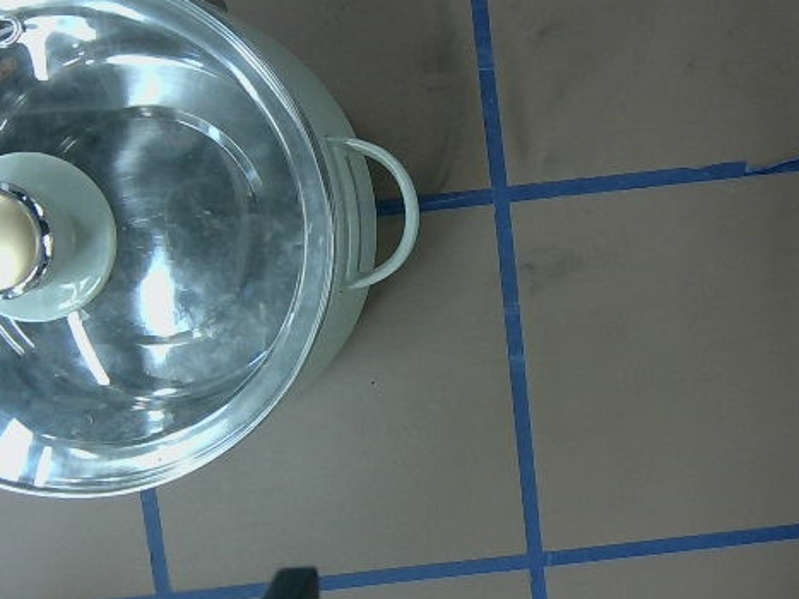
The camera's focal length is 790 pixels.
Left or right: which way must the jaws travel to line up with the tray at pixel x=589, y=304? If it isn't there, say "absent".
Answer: absent
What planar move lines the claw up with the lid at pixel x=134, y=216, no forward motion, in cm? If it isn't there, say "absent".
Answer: Left: 18 centimetres; up: 7 centimetres
